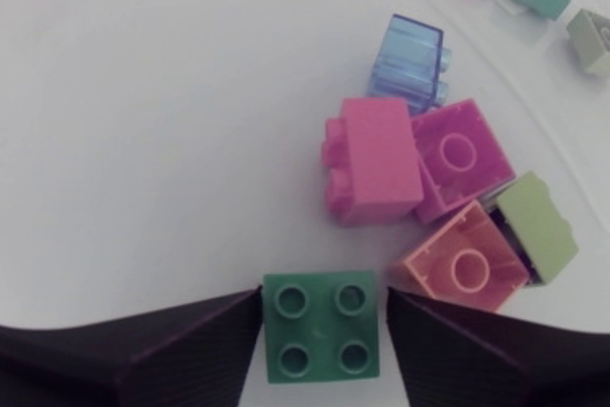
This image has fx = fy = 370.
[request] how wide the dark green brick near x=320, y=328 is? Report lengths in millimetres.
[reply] That'd be about 31mm.
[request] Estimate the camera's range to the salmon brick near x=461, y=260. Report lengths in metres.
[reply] About 0.107m.
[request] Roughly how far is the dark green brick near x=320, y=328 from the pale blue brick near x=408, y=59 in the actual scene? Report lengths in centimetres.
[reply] 8.7cm or so.
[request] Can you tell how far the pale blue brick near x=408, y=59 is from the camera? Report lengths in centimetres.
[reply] I'd estimate 11.3cm.
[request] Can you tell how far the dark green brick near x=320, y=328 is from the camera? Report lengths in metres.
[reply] The dark green brick near x=320, y=328 sits about 0.096m away.
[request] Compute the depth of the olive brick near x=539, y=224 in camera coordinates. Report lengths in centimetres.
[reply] It's 10.0cm away.
